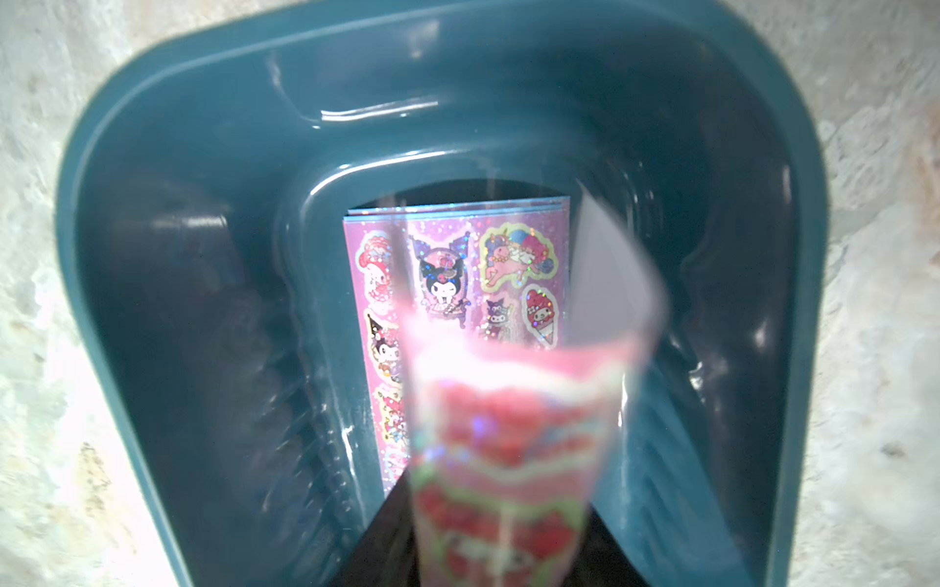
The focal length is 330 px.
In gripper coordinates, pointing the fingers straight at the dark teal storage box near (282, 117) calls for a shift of 55 mm left and 87 mm up.
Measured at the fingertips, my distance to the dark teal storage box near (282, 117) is 110 mm.
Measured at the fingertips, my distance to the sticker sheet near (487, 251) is 68 mm.
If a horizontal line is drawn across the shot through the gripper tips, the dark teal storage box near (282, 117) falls above it.
